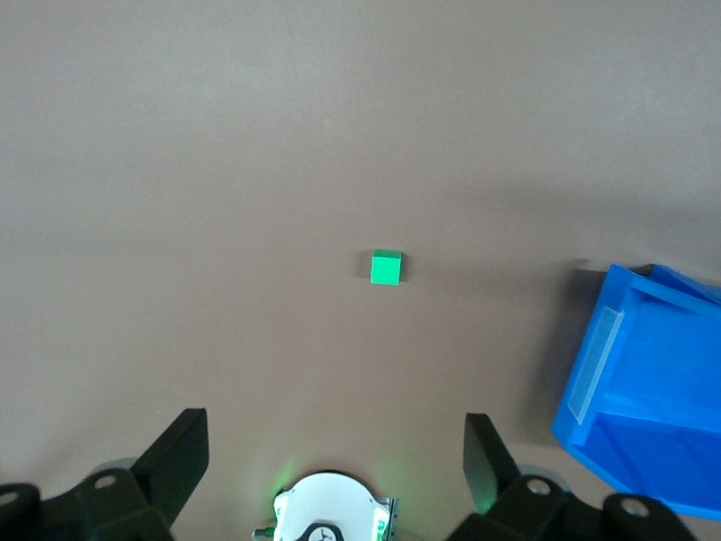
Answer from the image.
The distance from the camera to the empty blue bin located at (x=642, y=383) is 58.2 centimetres.
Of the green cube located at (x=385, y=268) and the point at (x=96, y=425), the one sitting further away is the point at (x=96, y=425).
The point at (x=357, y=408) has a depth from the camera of 64.2 centimetres.
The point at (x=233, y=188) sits 55.2 centimetres from the camera.
